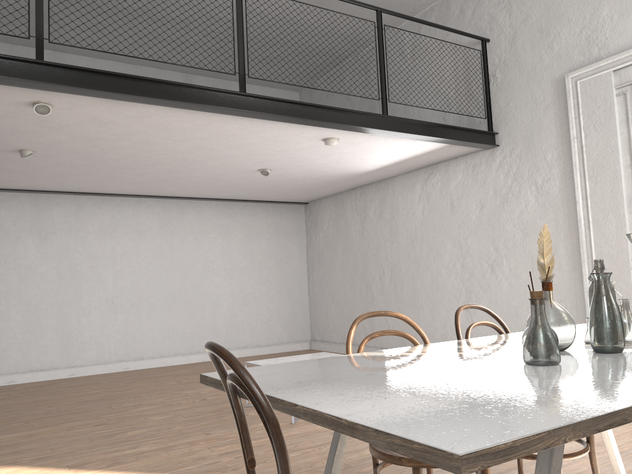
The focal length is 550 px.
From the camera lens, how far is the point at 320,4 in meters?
6.62

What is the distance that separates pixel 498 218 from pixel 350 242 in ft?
9.12

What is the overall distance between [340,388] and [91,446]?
314cm

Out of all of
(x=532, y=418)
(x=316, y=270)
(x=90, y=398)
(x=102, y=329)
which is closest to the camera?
(x=532, y=418)

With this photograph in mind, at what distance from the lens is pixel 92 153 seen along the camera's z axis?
17.8 ft

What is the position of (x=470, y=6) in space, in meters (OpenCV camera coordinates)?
(1.77, -2.69, 6.26)

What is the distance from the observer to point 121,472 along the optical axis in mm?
3231

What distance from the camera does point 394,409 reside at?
1.11 m

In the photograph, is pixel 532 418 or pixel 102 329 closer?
pixel 532 418

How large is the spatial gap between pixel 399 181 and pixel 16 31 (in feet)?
17.2

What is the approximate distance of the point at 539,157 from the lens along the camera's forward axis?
549cm

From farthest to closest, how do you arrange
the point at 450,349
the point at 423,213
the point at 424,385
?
the point at 423,213
the point at 450,349
the point at 424,385

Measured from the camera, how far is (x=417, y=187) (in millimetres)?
7007

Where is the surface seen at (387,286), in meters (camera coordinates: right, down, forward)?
(0.99, 0.61, 7.51)

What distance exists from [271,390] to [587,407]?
2.34 ft

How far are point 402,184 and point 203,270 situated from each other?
3.30 meters

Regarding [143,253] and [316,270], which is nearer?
[143,253]

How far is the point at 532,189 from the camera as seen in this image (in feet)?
18.2

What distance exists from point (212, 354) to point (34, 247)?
6.75 m

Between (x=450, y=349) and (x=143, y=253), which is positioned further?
(x=143, y=253)

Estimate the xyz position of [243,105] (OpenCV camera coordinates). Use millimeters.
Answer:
(-579, -1090, 4372)

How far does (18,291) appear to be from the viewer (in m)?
7.03

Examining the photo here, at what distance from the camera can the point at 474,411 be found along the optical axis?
3.48ft
